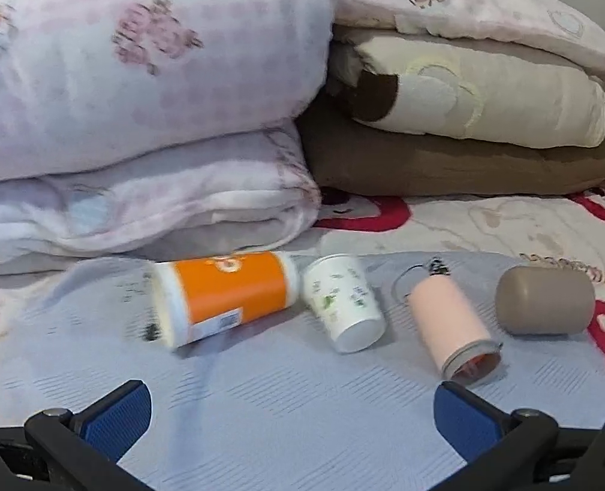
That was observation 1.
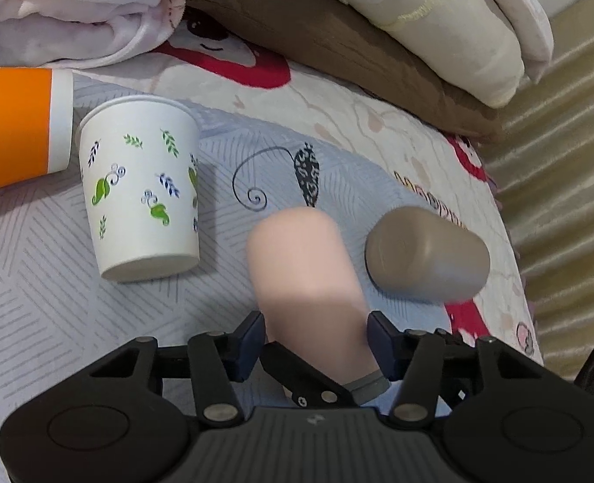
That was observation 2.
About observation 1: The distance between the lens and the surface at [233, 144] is 51 cm.
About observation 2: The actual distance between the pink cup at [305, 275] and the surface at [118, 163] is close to 10 cm.
